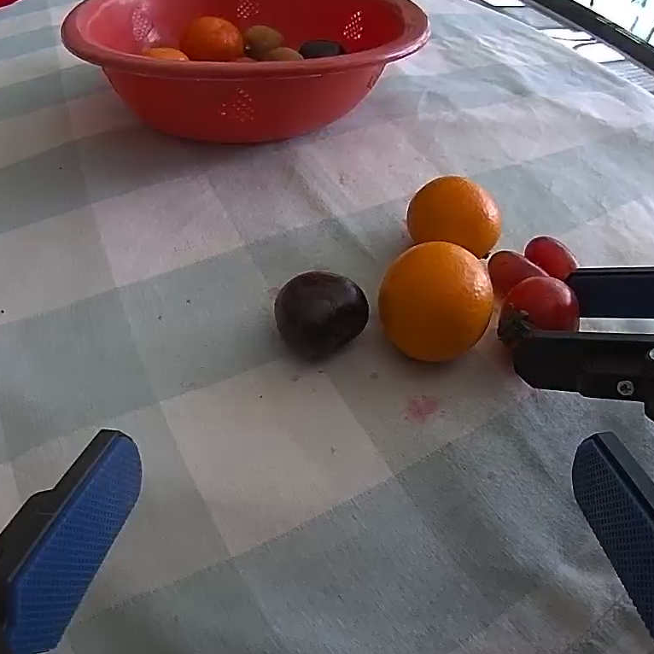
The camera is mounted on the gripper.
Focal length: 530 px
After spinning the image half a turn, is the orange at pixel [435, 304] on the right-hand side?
no
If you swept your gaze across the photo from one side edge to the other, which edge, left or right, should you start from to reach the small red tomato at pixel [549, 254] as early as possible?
right
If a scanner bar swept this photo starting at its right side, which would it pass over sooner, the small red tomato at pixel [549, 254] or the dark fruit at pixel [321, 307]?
the small red tomato
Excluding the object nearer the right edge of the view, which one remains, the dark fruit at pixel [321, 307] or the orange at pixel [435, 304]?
the dark fruit
